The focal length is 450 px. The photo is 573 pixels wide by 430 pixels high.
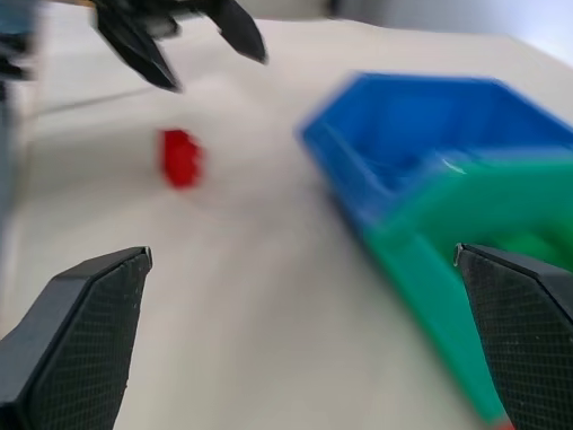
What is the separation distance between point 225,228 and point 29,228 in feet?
0.378

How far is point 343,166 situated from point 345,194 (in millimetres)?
22

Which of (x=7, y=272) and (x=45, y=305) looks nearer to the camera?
(x=45, y=305)

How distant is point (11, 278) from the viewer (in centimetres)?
23.0

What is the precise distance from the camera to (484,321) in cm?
9.1

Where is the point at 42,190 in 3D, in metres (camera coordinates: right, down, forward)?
(-0.160, -0.016, 0.290)

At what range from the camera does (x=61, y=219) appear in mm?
273

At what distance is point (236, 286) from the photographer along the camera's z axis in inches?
9.99

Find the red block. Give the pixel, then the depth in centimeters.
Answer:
(179, 158), 29.7 centimeters

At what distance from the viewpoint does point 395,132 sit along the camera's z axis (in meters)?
0.363

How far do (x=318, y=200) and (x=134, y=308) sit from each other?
0.812ft

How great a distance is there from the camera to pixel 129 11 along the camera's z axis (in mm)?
288

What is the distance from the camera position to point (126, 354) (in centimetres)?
8.4

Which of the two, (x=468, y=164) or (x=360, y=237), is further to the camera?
(x=360, y=237)

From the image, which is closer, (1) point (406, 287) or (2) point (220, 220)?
(1) point (406, 287)

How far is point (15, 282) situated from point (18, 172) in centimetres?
9.3

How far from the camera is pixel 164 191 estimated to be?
1.017 ft

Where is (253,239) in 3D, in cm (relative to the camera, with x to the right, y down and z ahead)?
(-2.1, 1.6, 28.6)
